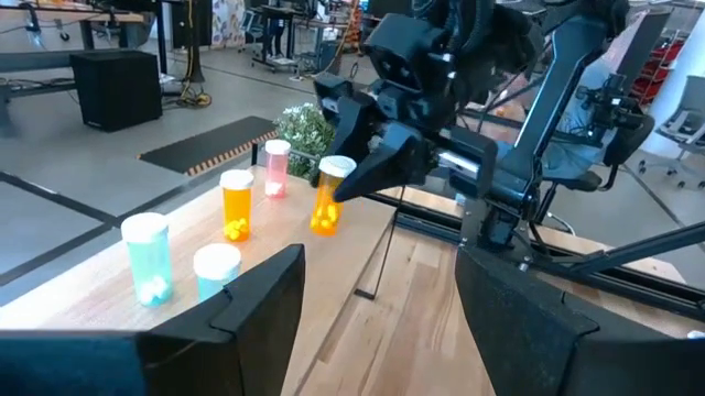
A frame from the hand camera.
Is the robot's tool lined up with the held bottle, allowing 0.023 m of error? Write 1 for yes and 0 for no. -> 0
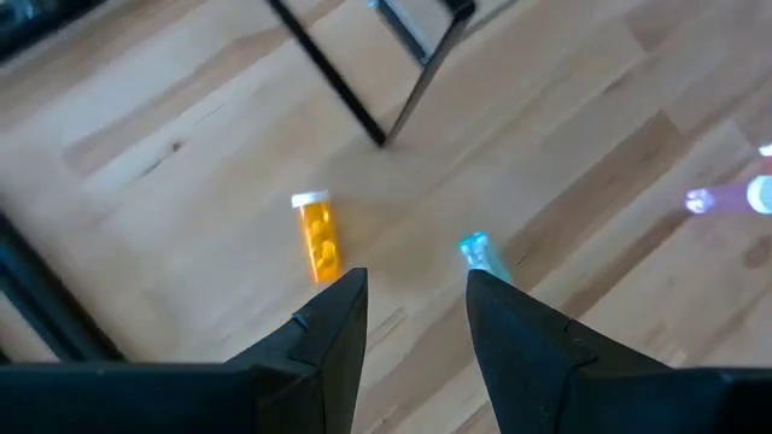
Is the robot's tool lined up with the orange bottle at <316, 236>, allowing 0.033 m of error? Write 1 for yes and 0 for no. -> 0
